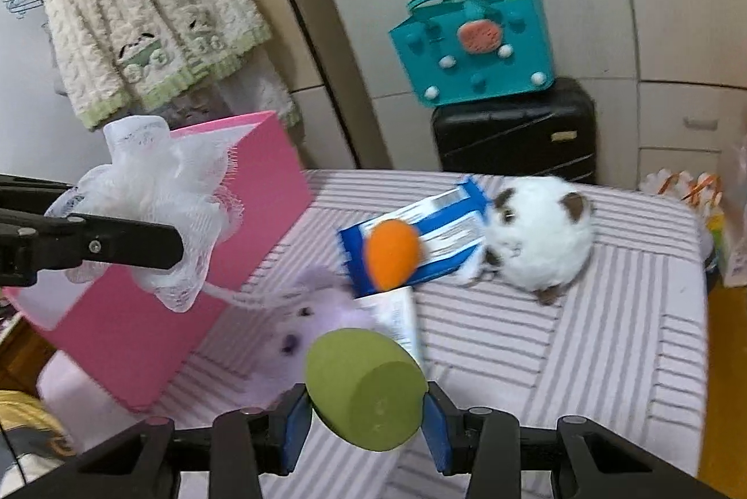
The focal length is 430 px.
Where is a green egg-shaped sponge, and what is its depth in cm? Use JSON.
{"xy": [368, 397], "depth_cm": 13.4}
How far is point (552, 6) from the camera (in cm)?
69.9
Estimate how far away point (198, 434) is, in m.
0.098
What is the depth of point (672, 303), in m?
0.224
